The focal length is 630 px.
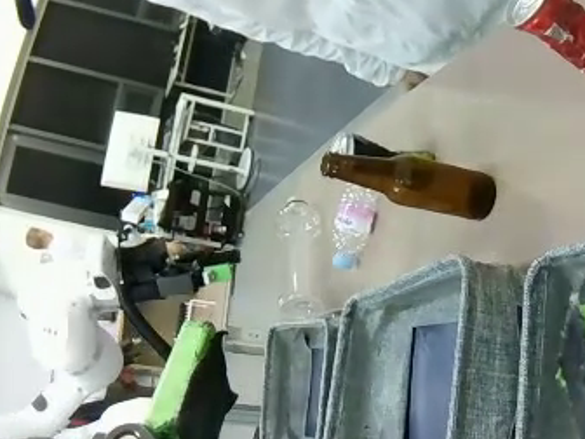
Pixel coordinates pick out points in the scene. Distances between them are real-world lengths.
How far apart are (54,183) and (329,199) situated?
6.106 metres

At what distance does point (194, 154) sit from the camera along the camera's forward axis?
5.739 metres

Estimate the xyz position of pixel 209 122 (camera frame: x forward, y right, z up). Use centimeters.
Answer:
(588.7, -78.8, 89.6)

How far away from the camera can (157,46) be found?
7107mm

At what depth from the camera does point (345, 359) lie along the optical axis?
0.761m

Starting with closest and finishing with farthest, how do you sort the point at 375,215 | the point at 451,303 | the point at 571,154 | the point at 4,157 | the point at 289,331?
1. the point at 571,154
2. the point at 451,303
3. the point at 375,215
4. the point at 289,331
5. the point at 4,157

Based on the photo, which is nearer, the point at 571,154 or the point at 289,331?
the point at 571,154

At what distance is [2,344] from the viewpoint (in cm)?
516.2

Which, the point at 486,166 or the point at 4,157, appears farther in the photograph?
the point at 4,157

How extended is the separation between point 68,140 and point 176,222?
6.852 feet

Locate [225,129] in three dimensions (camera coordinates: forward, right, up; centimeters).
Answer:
(587.4, -63.6, 82.9)

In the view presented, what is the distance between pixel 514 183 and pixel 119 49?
7043 mm

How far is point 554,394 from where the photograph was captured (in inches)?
17.62

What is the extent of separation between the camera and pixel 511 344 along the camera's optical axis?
0.505 meters

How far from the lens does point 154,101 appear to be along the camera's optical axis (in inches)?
277.67

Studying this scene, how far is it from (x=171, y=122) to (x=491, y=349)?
5702 mm

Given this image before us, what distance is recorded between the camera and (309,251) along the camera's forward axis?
3.885 ft
